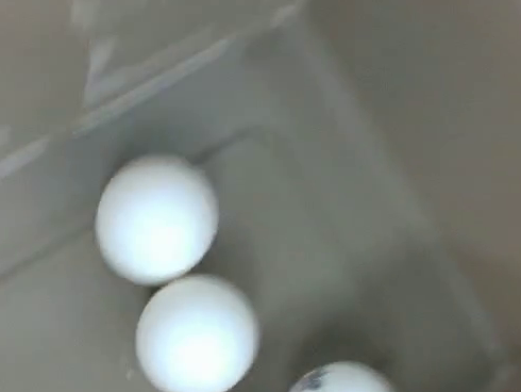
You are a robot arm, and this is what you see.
the table tennis ball seen at <158, 202> range from camera (inches): 12
